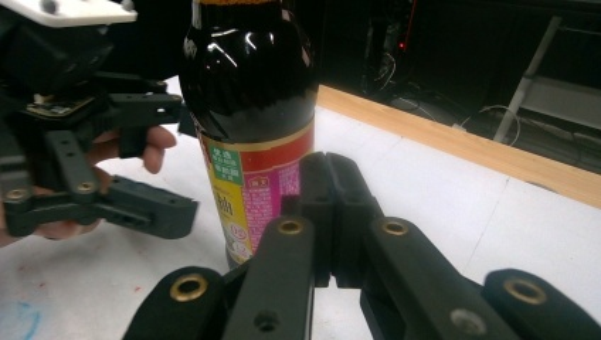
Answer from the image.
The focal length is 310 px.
camera to point [594, 109] distance pls
Reply in plain English.
Answer: The picture puts point [594, 109] at a depth of 1.206 m.
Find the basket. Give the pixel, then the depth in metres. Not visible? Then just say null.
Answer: null
Estimate the distance that separates point [428, 14] and point [179, 162]. Reply in plain English.
Answer: A straight line from point [428, 14] to point [179, 162] would be 1.789 m long.
The bottle — depth? Reply in plain English. Not visible? Then just say null.
Answer: From where the picture was taken, the bottle is about 0.122 m away.
